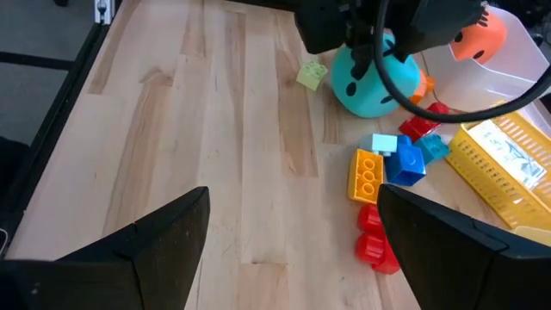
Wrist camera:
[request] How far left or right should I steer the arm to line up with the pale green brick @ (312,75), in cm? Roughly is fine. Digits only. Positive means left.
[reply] -4
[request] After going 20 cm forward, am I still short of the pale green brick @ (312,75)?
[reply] Yes
